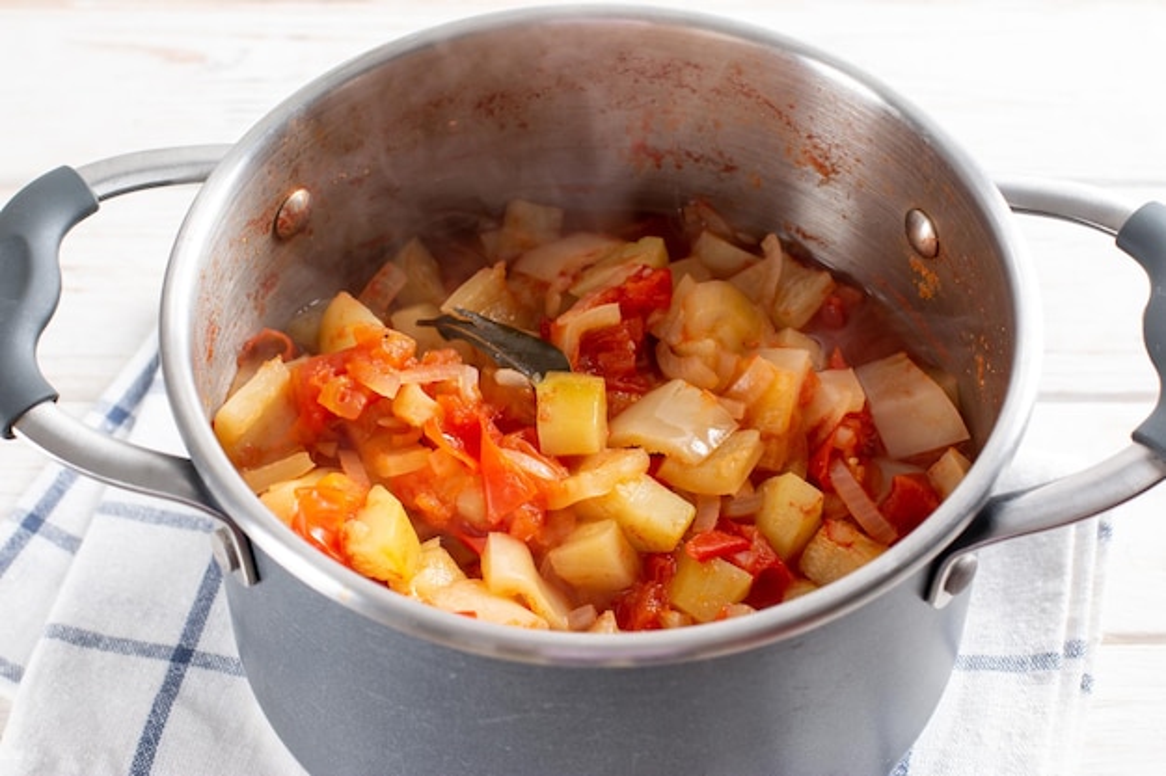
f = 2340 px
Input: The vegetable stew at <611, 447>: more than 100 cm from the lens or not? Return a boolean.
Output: False
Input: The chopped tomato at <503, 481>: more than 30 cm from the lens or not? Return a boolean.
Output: True
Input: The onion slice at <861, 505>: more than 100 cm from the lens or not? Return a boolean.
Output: False
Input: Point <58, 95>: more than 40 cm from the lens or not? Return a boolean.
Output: True
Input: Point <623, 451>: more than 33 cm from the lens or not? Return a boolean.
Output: True
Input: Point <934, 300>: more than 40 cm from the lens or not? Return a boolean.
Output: True
